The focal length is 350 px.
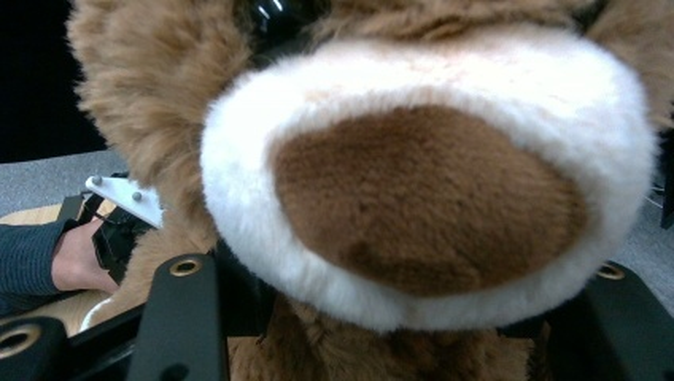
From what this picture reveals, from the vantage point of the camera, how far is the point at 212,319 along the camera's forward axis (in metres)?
0.063

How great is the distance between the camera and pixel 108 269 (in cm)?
29.4

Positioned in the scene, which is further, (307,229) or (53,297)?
(53,297)

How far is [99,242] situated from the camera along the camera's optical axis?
0.288 m

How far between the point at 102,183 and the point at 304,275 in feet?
0.806

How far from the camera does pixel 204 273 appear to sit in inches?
2.96

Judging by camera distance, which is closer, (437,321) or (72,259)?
(437,321)

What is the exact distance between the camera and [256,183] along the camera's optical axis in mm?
61

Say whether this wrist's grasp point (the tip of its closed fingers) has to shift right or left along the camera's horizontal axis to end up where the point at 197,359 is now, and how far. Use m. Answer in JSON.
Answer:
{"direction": "left", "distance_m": 0.031}

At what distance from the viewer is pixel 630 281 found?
0.230ft

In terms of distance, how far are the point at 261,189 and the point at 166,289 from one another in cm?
3.1

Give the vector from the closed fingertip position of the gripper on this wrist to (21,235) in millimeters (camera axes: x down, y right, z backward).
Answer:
(35, -292, -196)

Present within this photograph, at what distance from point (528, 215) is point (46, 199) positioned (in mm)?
1566

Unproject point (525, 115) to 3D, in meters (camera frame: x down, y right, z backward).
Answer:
(-0.011, 0.028, -0.051)

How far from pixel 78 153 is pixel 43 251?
1270 mm

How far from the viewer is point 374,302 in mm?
61

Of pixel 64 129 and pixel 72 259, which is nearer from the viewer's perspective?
pixel 72 259

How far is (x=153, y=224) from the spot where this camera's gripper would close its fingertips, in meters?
0.215

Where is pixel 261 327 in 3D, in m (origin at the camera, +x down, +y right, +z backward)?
(0.033, -0.018, -0.082)

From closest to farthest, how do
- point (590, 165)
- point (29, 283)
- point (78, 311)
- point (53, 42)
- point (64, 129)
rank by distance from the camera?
point (590, 165), point (29, 283), point (78, 311), point (53, 42), point (64, 129)

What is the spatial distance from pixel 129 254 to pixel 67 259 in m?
0.066

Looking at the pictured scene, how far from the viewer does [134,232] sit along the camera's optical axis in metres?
0.285

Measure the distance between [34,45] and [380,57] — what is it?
4.316ft

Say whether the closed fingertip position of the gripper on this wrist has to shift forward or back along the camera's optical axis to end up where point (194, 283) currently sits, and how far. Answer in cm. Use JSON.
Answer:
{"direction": "back", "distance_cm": 4.0}

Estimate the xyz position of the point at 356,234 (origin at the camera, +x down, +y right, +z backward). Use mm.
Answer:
(7, 3, -54)

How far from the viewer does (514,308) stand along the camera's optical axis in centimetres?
6.1

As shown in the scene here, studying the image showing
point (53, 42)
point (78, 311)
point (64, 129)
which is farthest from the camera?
point (64, 129)
